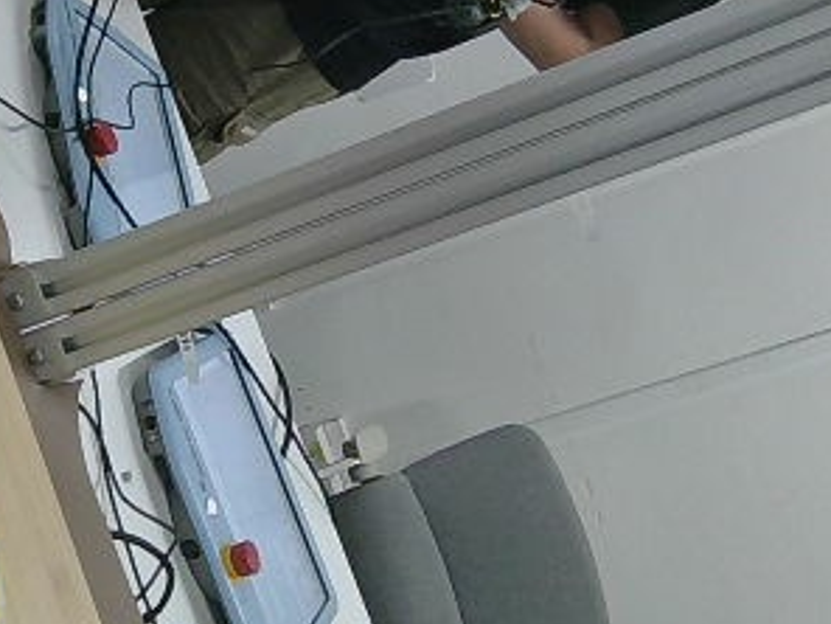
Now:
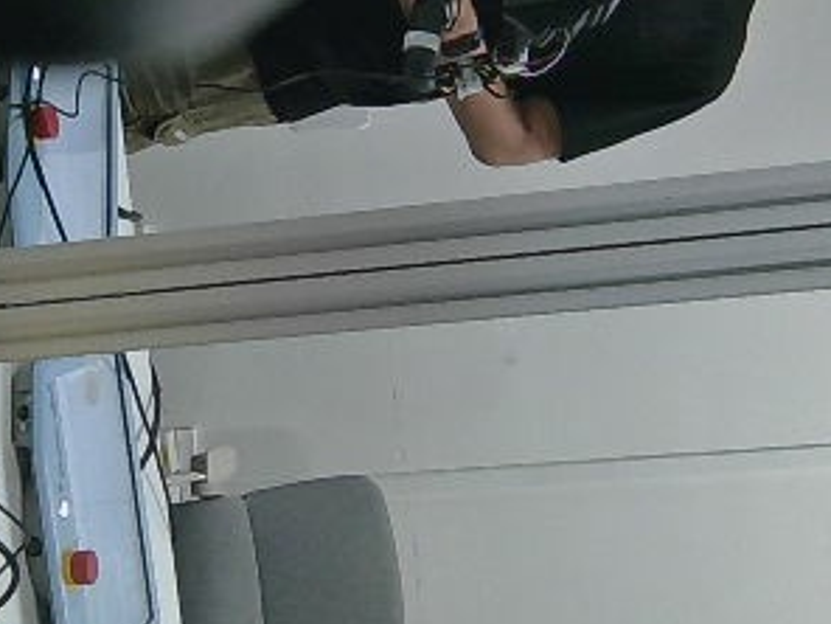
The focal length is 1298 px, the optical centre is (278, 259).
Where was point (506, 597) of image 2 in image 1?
[693, 512]
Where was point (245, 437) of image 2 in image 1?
[391, 414]
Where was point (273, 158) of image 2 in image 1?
[352, 136]
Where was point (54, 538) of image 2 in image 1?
[209, 536]
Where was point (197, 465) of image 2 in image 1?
[349, 450]
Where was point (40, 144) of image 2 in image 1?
[103, 161]
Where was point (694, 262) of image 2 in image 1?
[754, 87]
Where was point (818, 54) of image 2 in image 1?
out of view
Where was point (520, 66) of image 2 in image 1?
out of view
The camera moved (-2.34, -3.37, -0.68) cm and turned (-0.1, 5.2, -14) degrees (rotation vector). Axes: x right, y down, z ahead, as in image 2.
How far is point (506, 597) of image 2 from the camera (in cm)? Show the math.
Same point in image 1: (693, 512)
Lens distortion: small
Corrected for the turn = (693, 512) rotated by (0.1, -5.2, 14) degrees = (497, 581)
Shift in y = 581 - 597 = -16 px
Pixels from centre = 581 - 259 = 322 px
Depth = (focal length * move down - pixels from centre * move ahead) / shift = (1298 * (-3.37) - 322 * (-0.68)) / (-16) = (-4374.26 - (-218.96)) / (-16) = -4155.3 / (-16) = 259.7 cm
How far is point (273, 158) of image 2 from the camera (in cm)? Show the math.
Same point in image 1: (352, 136)
Lens distortion: small
Corrected for the turn = (352, 136) rotated by (0.1, -5.2, 14) degrees = (263, 141)
Shift in y = 141 - 158 = -17 px
Pixels from centre = 141 - 259 = -118 px
Depth = (focal length * move down - pixels from centre * move ahead) / shift = (1298 * (-3.37) - (-118) * (-0.68)) / (-17) = (-4374.26 - 80.24) / (-17) = -4454.5 / (-17) = 262.0 cm
